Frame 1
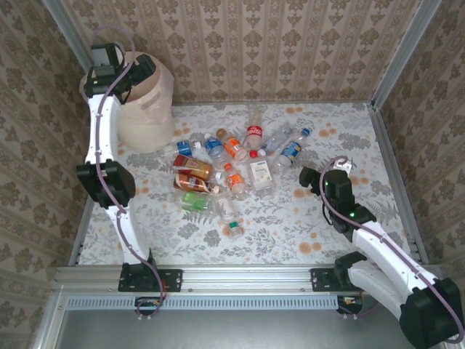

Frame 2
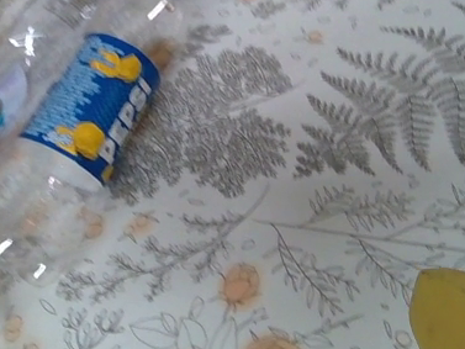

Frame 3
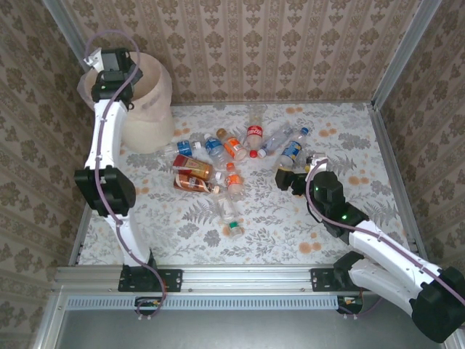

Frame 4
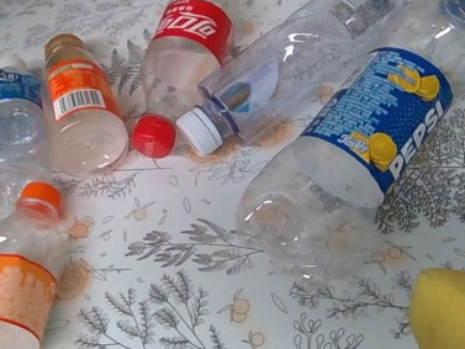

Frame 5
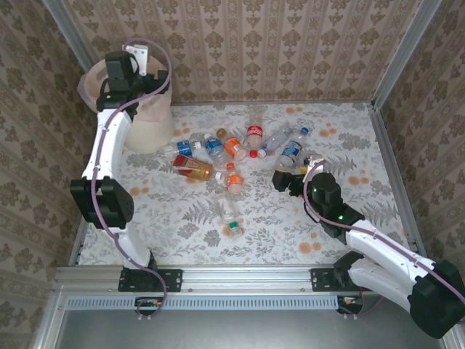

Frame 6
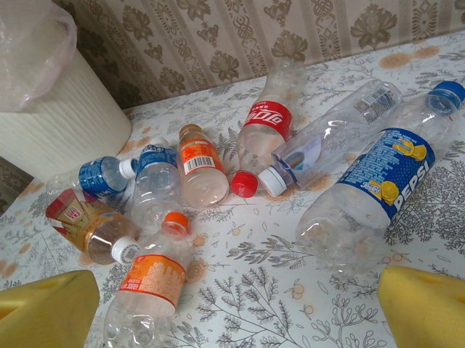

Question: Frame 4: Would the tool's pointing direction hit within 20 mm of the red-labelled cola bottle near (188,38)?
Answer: no

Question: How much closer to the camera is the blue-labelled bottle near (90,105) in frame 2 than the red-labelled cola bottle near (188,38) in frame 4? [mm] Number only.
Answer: 97

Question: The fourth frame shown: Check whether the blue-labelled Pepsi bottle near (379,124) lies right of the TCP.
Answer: yes

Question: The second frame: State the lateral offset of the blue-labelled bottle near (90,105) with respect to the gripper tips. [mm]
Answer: left 41

